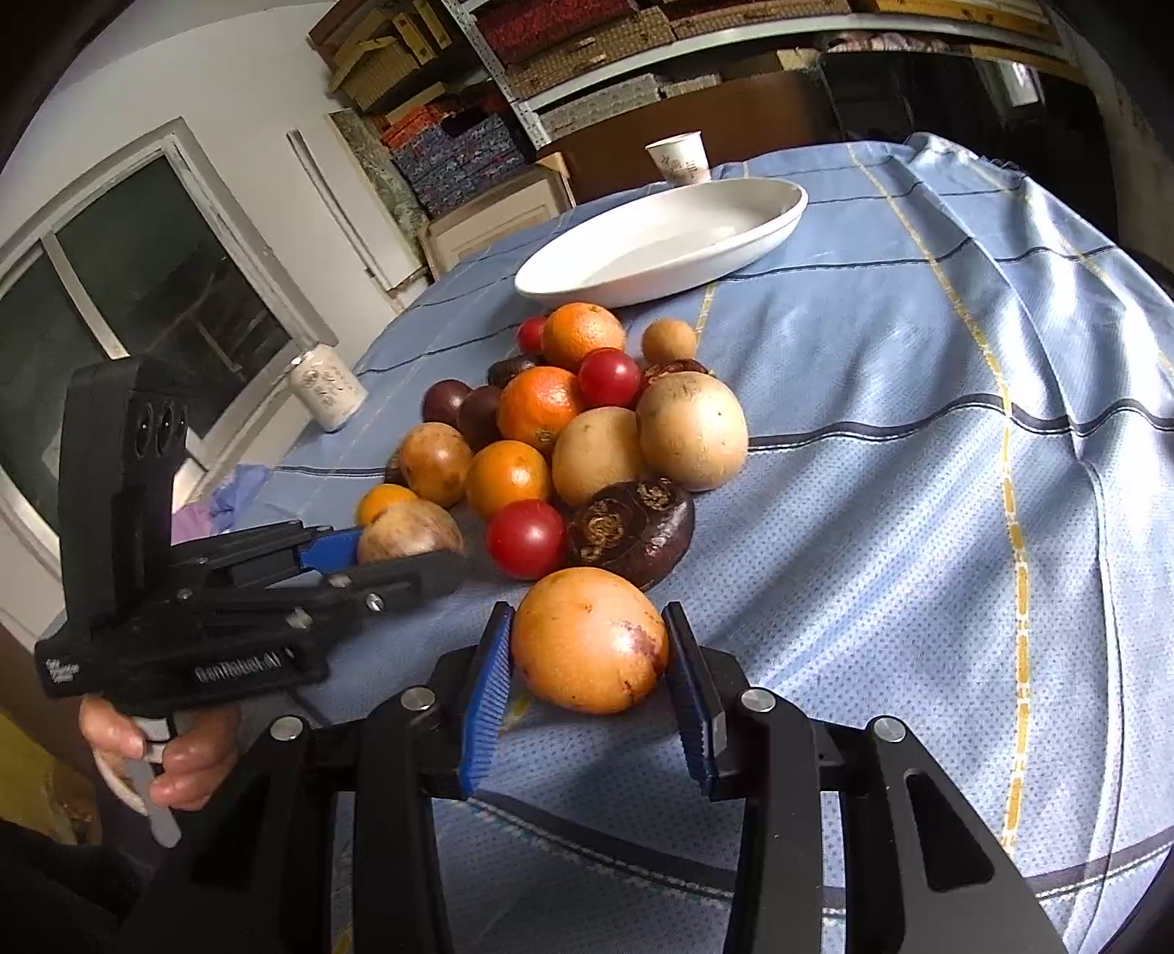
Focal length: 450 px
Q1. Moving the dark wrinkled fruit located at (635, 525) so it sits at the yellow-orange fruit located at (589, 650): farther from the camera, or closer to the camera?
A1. closer

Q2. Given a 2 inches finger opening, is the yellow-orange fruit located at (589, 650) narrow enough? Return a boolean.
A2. true

